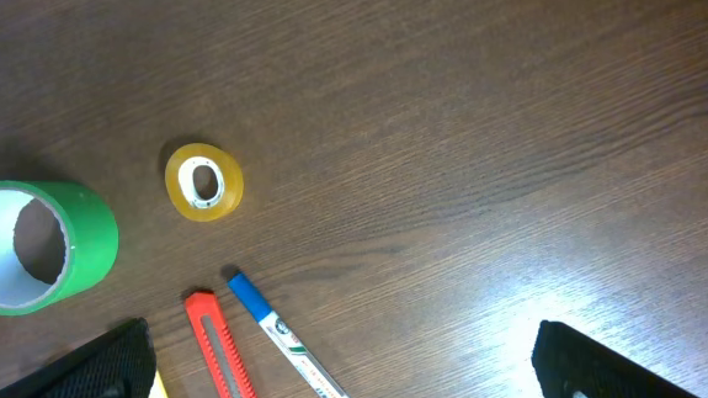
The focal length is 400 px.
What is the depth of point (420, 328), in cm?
31.4
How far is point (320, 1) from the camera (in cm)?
30.7
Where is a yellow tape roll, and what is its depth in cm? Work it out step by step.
Position in the image: (196, 155)
Opposite edges: (196, 143), (212, 220)
Span in the image = √((212 - 196)² + (220 - 143)²) = 79 px
Actual span ≈ 5.7 cm
Depth = focal length × actual span / span in the image = 400 × 5.7 / 79 = 28.9 cm
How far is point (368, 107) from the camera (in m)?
0.31
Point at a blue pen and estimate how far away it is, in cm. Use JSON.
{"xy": [299, 356], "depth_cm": 30.2}
